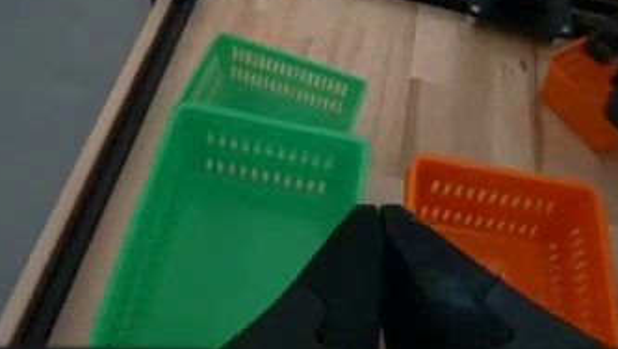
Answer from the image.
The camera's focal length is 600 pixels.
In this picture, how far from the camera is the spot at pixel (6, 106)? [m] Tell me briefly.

The distance from the camera to the spot at pixel (6, 106) is 1.5 meters.

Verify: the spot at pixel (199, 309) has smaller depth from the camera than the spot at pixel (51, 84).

yep

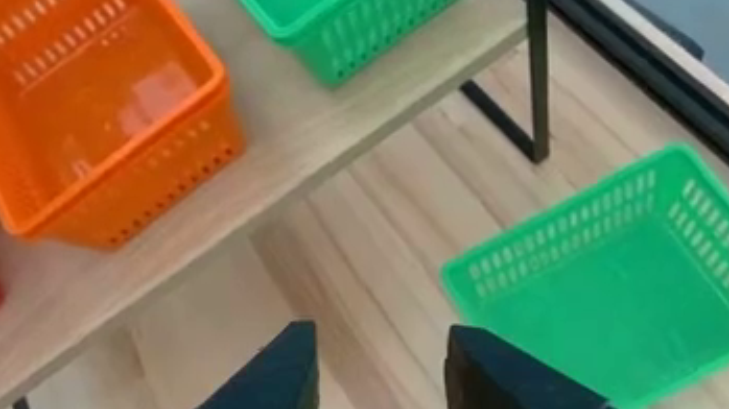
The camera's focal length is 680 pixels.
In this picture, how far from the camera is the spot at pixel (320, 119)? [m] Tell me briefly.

The distance from the camera to the spot at pixel (320, 119) is 0.3 meters.

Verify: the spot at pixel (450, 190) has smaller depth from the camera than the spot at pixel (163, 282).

nope

